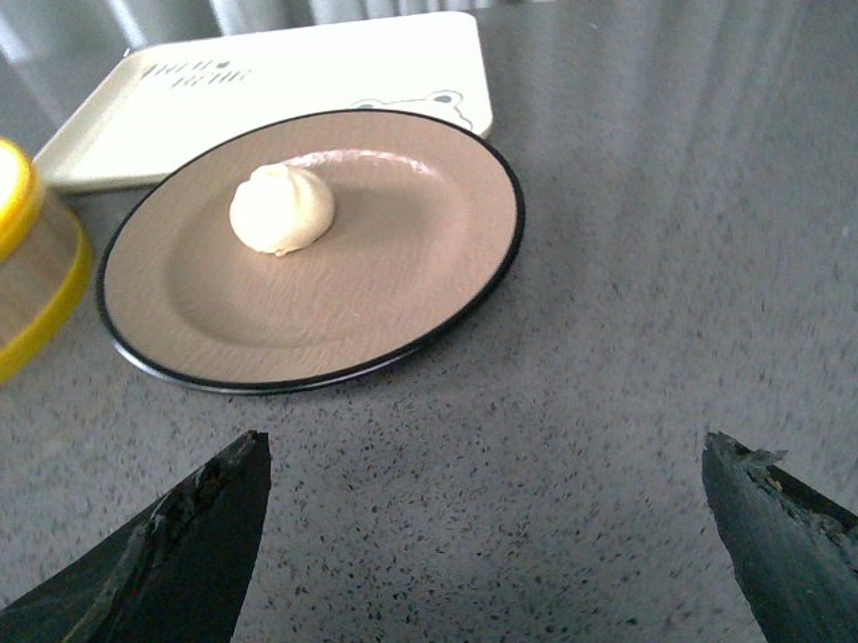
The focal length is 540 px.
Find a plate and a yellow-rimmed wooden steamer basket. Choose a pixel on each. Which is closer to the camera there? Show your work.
Plate: at (209, 314), depth ≈ 27.3 cm
Yellow-rimmed wooden steamer basket: at (46, 255), depth ≈ 30.9 cm
Compare the depths: 27.3 < 30.9
Closer to the camera: plate
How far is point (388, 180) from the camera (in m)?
0.334
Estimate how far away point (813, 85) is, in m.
0.413
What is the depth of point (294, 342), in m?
0.256
